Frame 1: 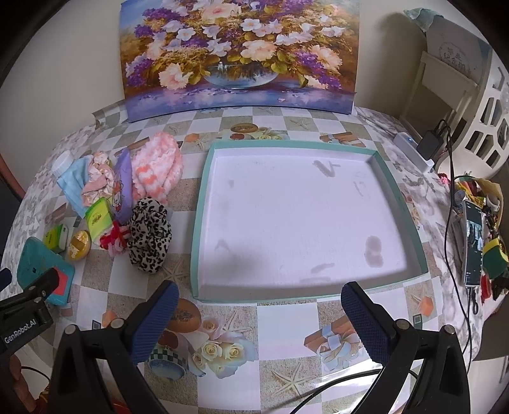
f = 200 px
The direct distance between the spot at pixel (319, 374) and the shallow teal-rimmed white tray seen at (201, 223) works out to twenty-two centimetres.
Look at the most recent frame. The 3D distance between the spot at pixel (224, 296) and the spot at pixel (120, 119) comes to fifty-eight centimetres.
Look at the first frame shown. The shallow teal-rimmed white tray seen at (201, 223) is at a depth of twenty-two centimetres.
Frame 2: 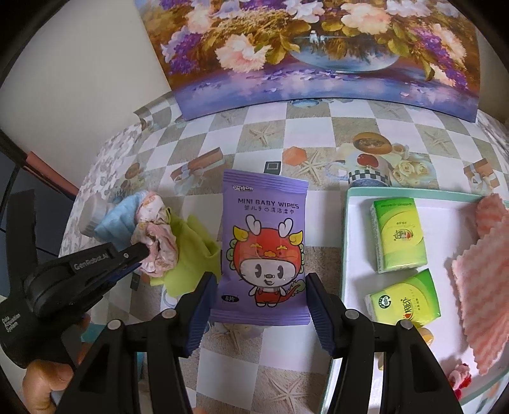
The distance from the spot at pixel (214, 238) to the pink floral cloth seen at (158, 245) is six centimetres.
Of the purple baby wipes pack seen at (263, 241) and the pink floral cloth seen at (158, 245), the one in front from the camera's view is the purple baby wipes pack.
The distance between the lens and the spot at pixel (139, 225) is eighteen centimetres.
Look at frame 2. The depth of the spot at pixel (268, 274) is eleven centimetres.
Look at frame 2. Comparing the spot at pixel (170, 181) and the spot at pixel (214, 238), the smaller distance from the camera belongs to the spot at pixel (214, 238).
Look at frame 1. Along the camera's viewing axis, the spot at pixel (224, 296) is twenty centimetres out.
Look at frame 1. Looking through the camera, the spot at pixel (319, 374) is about fifteen centimetres away.
